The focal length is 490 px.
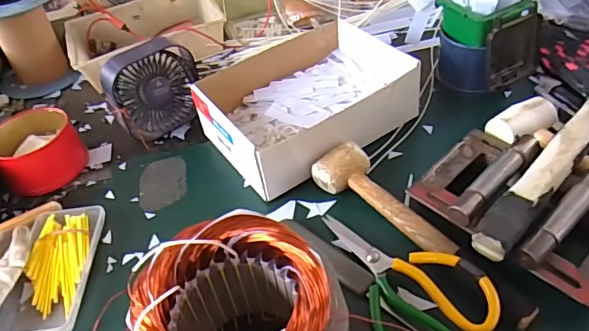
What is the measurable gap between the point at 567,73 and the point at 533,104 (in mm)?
120

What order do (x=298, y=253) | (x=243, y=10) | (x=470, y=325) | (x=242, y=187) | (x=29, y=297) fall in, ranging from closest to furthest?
(x=298, y=253)
(x=470, y=325)
(x=29, y=297)
(x=242, y=187)
(x=243, y=10)

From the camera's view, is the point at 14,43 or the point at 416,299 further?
the point at 14,43

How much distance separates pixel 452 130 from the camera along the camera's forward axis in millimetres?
615

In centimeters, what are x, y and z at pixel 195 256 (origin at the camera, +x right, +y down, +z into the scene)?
(-7.2, 6.6, 35.7)

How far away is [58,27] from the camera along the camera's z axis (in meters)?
0.830

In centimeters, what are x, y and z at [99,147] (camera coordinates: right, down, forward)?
(-27.2, -2.5, 68.3)

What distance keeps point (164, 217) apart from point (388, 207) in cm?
26.1

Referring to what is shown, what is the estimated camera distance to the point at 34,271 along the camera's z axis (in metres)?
0.519

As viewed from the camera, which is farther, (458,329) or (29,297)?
(29,297)

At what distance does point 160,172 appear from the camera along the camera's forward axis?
2.058 feet

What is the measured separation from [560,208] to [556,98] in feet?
0.795

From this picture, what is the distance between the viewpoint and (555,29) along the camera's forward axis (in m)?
0.674

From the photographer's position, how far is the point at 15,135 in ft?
2.140

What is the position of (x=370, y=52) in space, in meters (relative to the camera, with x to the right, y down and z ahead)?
(0.105, -0.156, 0.664)

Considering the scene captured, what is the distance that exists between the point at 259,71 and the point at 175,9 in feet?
1.053

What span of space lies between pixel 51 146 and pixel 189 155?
170mm

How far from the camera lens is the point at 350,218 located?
1.747 feet

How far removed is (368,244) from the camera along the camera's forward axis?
0.482 m

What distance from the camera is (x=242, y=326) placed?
1.430 ft

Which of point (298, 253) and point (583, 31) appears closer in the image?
point (298, 253)

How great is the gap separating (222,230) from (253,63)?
365 millimetres

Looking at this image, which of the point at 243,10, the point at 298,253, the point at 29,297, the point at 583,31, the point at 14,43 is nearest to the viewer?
the point at 298,253
